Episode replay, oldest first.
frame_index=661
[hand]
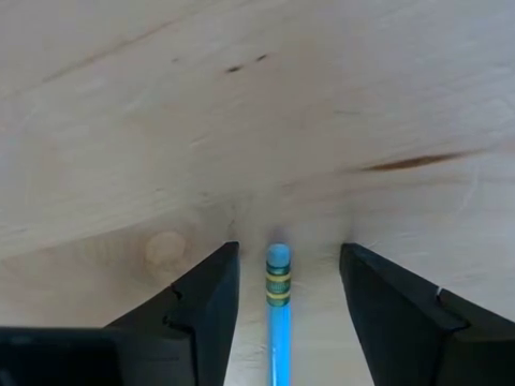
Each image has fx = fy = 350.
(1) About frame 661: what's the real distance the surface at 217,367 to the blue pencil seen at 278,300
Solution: 3.4 centimeters
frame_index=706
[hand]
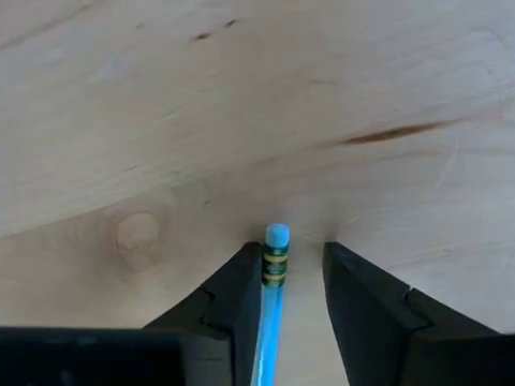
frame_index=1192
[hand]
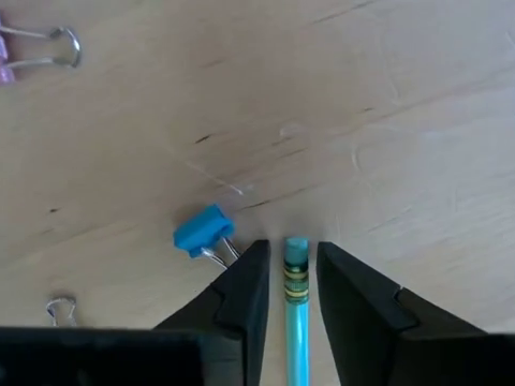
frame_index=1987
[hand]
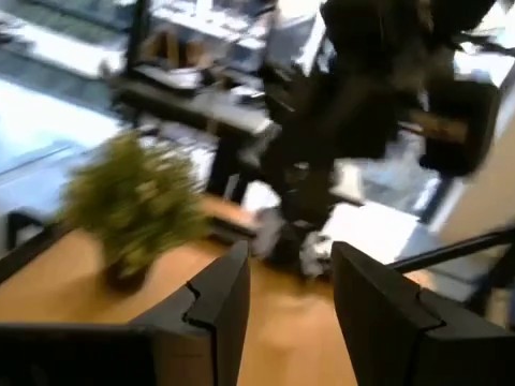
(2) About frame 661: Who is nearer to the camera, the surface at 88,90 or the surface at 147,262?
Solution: the surface at 88,90
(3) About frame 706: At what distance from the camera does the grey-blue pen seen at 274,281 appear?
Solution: 10.3 centimeters
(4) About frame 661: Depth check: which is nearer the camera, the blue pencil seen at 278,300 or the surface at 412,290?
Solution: the surface at 412,290
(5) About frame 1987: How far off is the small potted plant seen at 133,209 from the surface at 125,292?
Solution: 16.1 centimeters
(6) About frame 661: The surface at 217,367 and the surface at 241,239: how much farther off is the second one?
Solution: 2.6 centimeters
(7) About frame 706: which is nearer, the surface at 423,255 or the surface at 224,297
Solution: the surface at 224,297
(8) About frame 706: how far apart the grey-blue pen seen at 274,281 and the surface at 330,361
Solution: 4.0 centimeters
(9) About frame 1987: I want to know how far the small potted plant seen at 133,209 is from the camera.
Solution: 39.0 centimeters
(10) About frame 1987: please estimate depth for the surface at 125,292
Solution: 48.5 centimeters
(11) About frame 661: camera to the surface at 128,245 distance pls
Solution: 11.1 centimeters
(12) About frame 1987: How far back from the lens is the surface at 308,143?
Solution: 23.0 centimeters
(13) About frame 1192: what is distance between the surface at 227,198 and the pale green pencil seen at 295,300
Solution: 3.9 centimeters
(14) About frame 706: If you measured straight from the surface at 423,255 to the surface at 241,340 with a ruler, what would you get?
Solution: 5.9 centimeters
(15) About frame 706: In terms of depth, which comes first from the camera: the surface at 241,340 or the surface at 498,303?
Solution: the surface at 241,340
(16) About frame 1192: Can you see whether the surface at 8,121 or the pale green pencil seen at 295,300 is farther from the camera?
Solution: the pale green pencil seen at 295,300
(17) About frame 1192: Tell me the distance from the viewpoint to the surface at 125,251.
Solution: 9.4 centimeters
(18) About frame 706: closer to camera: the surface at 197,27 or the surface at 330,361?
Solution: the surface at 197,27
